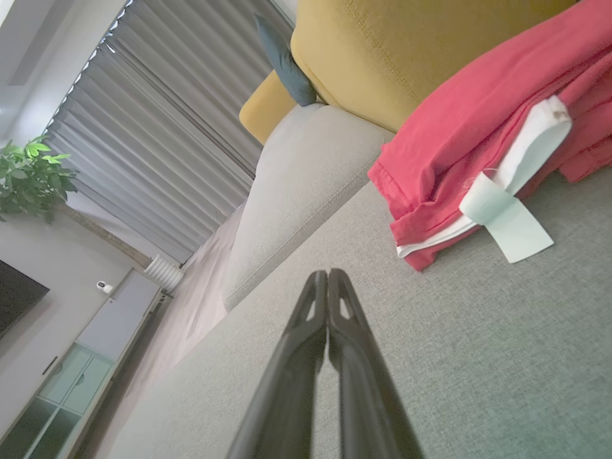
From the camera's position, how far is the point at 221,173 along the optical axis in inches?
152.51

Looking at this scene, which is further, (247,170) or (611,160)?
(247,170)

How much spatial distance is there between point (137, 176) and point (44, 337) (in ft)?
6.72

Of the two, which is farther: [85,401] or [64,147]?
[64,147]

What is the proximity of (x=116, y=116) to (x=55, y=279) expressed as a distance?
185.0 cm

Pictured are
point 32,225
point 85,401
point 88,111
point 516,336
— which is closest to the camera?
point 516,336

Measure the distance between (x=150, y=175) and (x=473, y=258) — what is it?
4.20 metres

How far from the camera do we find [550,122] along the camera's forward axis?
151mm

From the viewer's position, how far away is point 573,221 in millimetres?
164

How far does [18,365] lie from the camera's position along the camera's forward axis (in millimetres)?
2148

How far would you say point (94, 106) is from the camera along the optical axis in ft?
11.68

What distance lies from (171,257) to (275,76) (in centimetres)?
278.0

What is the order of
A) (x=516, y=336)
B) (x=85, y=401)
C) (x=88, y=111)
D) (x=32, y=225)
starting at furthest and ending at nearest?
(x=88, y=111) → (x=32, y=225) → (x=85, y=401) → (x=516, y=336)

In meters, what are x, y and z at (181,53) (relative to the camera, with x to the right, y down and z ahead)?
(-1.266, -1.795, 3.392)

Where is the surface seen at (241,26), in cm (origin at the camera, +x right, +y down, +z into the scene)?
(-64.4, -203.6, 332.6)

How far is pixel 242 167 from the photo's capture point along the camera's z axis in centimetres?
382.8

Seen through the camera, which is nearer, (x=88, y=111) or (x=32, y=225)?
(x=32, y=225)

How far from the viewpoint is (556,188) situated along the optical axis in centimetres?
18.5

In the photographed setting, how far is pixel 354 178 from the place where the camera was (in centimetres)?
62.2

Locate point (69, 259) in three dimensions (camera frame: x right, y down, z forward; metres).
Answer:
(-2.258, 0.293, 3.077)

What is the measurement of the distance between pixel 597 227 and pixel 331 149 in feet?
2.19

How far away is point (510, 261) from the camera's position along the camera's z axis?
0.575 ft

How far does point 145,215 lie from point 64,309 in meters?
1.61
